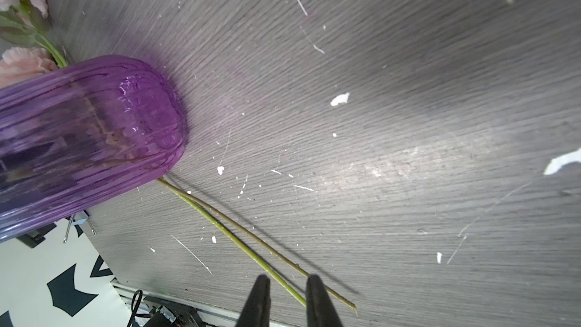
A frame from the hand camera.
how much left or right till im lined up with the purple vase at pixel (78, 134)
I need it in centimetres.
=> 15.0 left
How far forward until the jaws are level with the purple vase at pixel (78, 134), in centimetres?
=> 9.9
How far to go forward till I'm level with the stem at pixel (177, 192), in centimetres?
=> 16.9
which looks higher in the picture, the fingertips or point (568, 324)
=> the fingertips
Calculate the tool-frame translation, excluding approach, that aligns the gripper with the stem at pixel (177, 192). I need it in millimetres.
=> 129 left, 83 down
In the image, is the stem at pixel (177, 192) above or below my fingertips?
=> above
